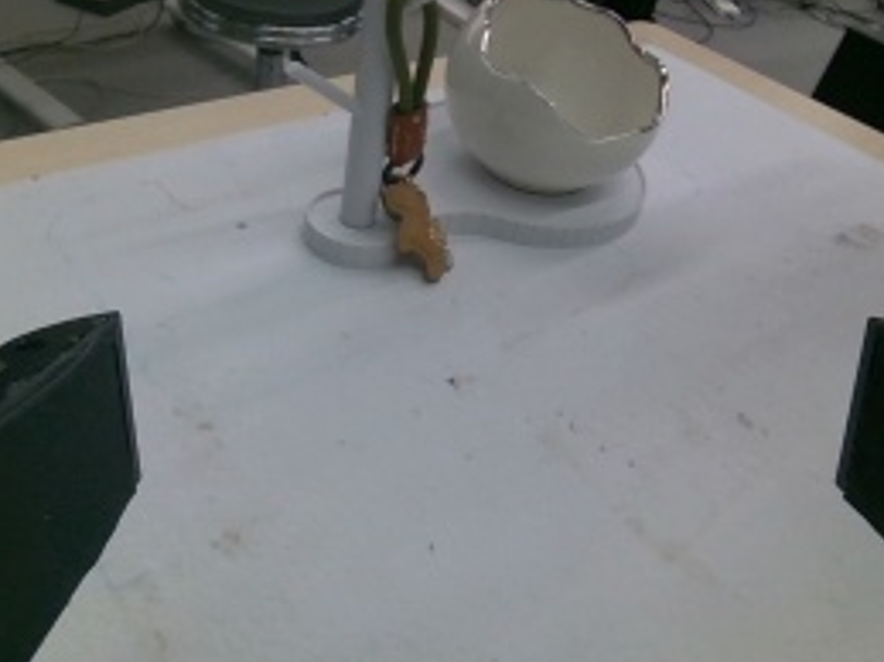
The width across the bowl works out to 12.7 centimeters.
